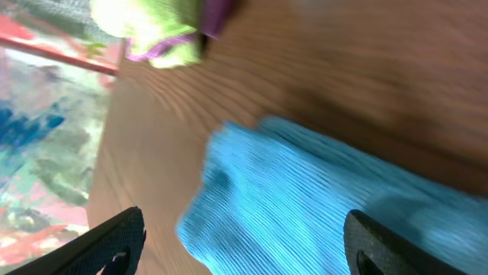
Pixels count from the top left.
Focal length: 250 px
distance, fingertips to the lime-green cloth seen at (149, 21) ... 9.1 inches
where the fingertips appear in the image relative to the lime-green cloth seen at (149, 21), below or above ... below
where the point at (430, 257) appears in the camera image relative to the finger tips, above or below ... below
